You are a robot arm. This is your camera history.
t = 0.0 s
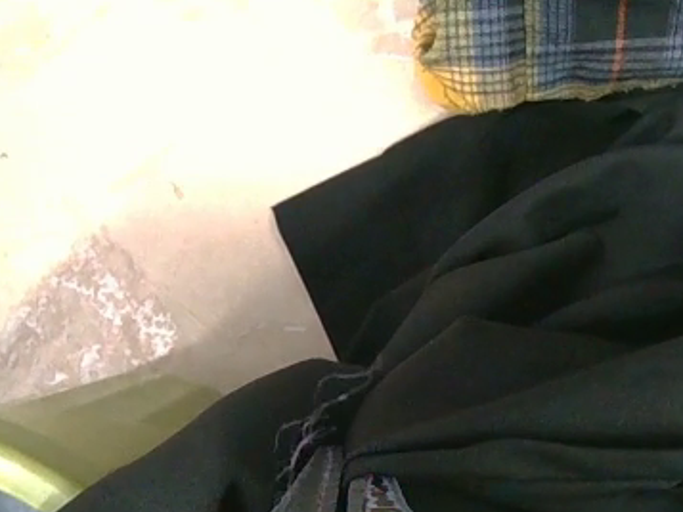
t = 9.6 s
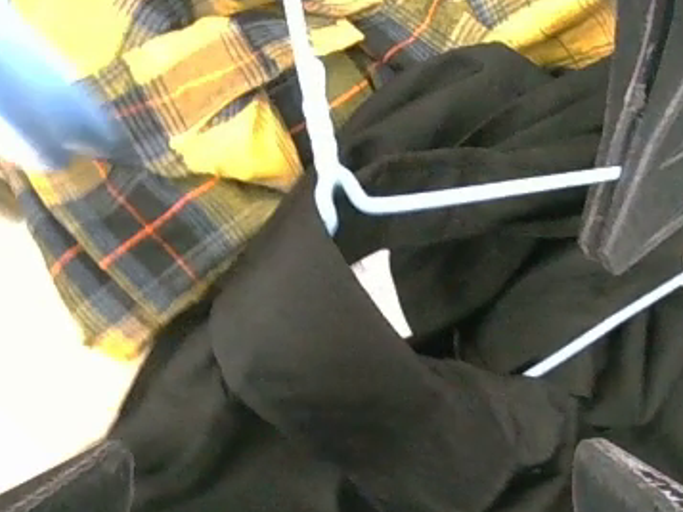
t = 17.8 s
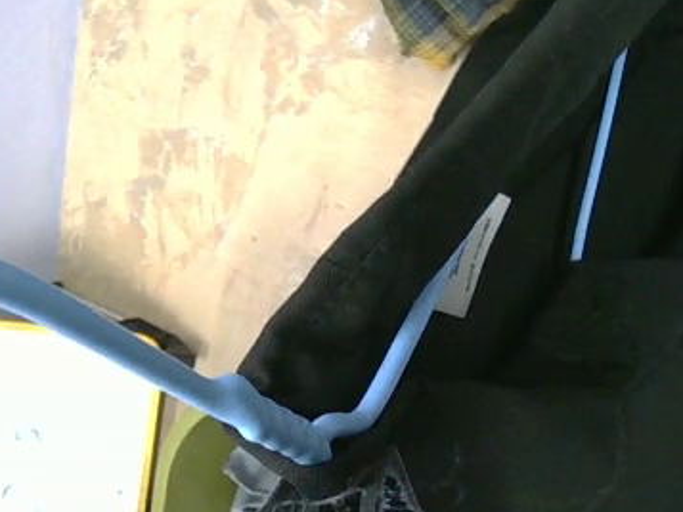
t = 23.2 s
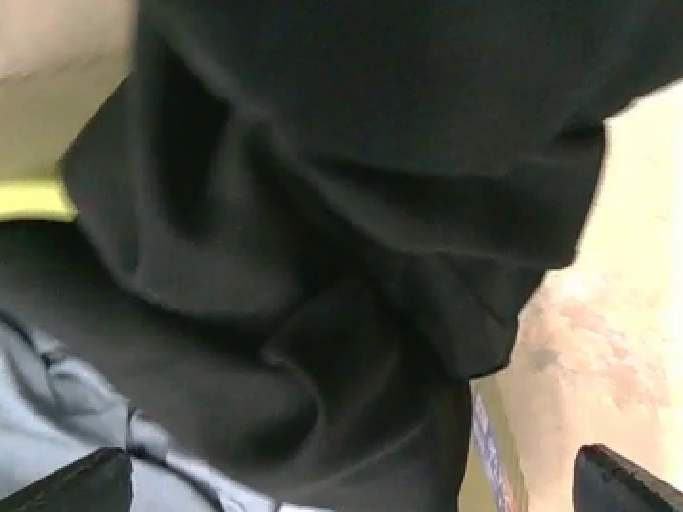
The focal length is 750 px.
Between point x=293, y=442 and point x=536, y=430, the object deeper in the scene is point x=536, y=430.
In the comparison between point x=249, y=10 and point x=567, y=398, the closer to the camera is point x=249, y=10.
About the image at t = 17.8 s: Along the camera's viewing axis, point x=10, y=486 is 54.4 cm out.
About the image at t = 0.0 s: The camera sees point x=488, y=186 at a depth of 28.6 cm.
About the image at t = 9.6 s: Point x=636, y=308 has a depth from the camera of 36.2 cm.
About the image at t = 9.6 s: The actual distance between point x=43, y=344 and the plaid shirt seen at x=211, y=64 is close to 18.2 cm.
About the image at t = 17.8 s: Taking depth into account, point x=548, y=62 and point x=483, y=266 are 8.4 cm apart.
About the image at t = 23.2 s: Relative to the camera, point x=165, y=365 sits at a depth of 19.9 cm.
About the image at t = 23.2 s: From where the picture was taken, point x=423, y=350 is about 21.6 cm away.
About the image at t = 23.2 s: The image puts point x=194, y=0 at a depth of 15.7 cm.
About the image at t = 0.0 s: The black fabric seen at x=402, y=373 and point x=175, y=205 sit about 18.1 cm from each other.
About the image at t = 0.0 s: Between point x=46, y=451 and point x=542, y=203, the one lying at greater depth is point x=542, y=203.
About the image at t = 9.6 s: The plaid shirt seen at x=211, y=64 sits 36.2 cm from the camera.
